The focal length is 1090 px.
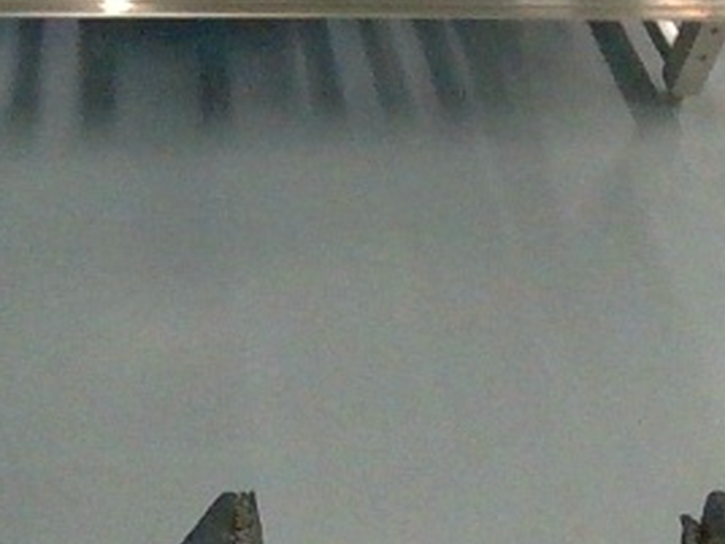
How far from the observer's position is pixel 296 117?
1.592 m

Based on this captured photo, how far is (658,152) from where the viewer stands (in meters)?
1.632

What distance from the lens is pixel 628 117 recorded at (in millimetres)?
1681

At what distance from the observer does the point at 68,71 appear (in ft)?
5.270

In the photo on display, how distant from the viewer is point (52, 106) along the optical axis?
5.084 feet

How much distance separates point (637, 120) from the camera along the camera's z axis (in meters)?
1.677

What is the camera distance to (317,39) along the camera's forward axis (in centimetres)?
172.4

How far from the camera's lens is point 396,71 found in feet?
5.540

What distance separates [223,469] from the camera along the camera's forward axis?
46.35 inches
